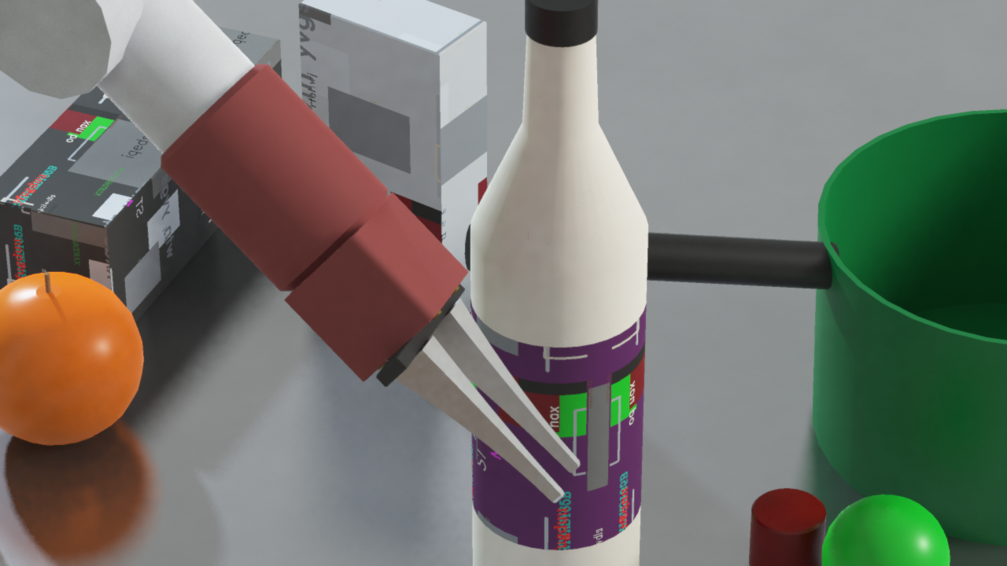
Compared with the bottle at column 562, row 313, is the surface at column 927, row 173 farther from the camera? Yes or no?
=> yes
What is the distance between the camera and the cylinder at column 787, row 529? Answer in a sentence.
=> From the viewpoint of this photo, the cylinder at column 787, row 529 is 1.59 m away.
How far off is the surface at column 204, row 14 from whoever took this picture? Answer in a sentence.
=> The distance between the camera and the surface at column 204, row 14 comes out to 1.41 m.
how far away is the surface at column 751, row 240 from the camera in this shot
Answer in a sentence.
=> The distance between the camera and the surface at column 751, row 240 comes out to 1.62 m.
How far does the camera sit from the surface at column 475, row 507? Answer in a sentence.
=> The surface at column 475, row 507 has a depth from the camera of 1.58 m.
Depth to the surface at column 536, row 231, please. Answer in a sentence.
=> Seen from the camera, the surface at column 536, row 231 lies at a depth of 1.48 m.
